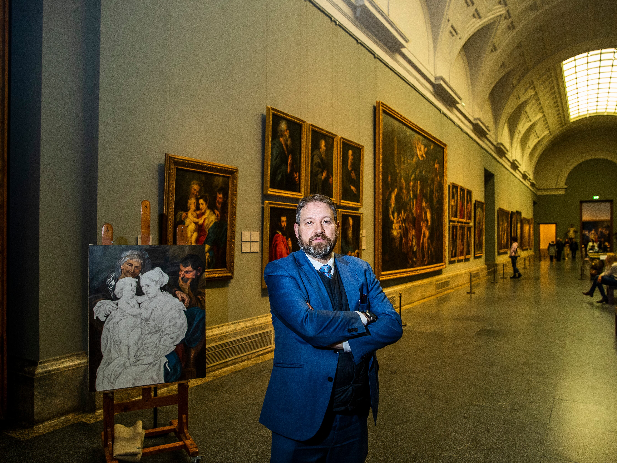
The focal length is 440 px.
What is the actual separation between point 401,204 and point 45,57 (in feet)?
27.9

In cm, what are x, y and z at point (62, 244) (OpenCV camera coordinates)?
(-237, 13, 432)

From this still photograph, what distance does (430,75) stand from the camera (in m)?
13.0

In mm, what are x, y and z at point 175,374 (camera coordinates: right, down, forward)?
(-1074, 1164, 3596)

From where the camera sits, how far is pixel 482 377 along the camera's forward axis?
17.8 ft

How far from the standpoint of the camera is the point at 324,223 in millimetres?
2165

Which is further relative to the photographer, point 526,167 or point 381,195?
point 526,167

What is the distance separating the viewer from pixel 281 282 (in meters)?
2.13

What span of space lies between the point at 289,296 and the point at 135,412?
3.23 m

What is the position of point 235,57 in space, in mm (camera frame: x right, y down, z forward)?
(-1001, -2394, 6059)

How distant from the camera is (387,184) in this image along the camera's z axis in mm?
10381

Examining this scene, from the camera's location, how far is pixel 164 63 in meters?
5.10

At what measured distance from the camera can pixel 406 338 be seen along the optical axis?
300 inches

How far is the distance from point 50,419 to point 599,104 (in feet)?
127

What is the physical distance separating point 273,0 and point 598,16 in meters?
17.8

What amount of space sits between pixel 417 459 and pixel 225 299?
10.7 ft

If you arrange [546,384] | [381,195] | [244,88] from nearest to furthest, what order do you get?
1. [546,384]
2. [244,88]
3. [381,195]

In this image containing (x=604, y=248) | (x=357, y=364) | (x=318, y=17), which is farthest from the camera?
(x=604, y=248)

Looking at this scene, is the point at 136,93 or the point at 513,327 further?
the point at 513,327

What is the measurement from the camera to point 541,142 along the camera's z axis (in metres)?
36.0

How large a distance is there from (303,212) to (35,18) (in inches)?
150

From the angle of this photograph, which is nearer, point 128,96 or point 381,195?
point 128,96

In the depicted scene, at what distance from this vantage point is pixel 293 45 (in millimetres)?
7222
